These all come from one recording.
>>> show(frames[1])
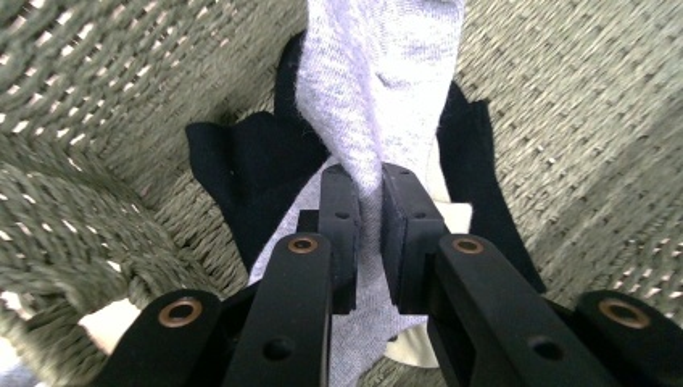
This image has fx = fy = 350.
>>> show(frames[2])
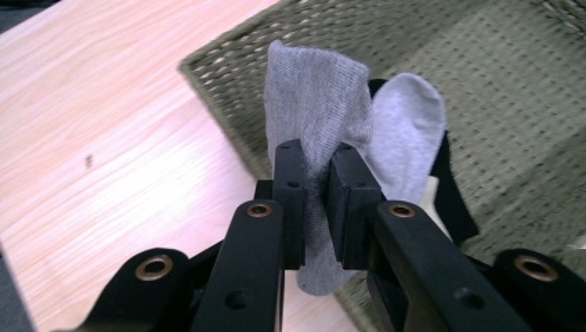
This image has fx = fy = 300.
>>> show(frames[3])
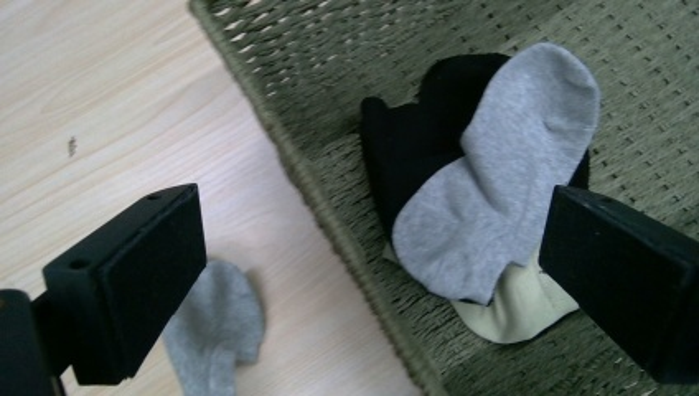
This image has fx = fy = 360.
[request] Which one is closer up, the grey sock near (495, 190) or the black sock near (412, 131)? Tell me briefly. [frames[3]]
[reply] Should be the grey sock.
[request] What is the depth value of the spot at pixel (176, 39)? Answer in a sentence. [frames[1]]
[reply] Its depth is about 0.179 m.
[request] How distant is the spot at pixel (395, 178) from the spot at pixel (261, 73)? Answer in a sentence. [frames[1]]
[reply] The distance is about 0.130 m.
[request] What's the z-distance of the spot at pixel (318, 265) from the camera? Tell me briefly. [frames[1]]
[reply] About 0.070 m from the camera.
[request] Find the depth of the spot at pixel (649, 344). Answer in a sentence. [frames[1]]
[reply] I'd estimate 0.052 m.
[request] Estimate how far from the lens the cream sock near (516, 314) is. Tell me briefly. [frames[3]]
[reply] Approximately 0.209 m.
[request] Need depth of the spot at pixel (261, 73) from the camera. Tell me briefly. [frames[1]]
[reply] Roughly 0.201 m.
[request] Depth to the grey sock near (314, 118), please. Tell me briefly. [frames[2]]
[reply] Estimated at 0.108 m.
